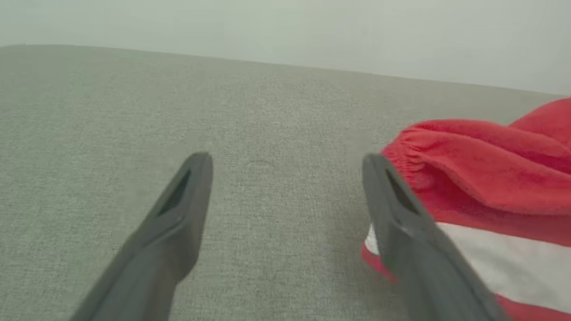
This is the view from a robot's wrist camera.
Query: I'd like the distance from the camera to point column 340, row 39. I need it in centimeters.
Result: I'd say 67 cm.
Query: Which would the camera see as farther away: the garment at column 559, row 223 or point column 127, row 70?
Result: Probably point column 127, row 70.
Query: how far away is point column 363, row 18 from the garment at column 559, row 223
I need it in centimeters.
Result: Around 52 cm.
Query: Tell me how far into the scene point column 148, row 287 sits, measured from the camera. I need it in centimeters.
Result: 7 cm.
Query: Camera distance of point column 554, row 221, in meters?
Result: I'd estimate 0.21 m.
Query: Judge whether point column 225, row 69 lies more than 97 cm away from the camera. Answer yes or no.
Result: no
